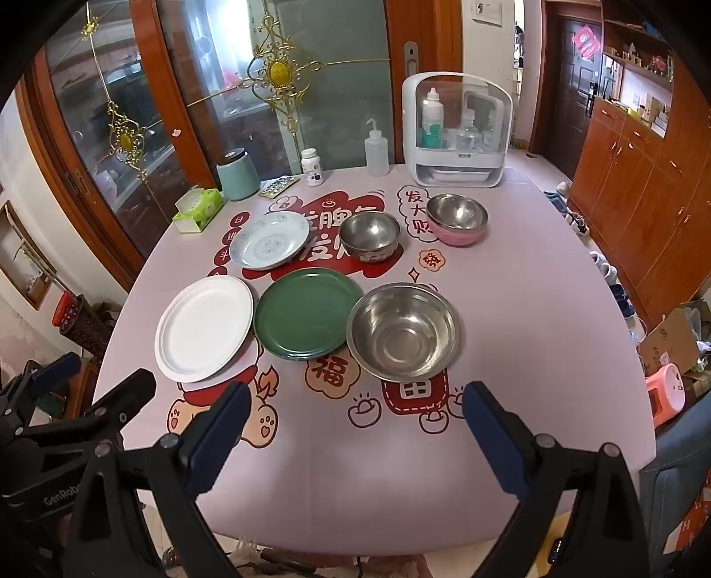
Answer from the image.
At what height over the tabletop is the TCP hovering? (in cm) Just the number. 23
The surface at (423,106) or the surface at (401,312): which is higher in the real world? surface at (423,106)
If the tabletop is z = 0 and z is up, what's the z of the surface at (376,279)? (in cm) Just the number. 0
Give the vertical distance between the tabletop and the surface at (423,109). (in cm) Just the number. 21
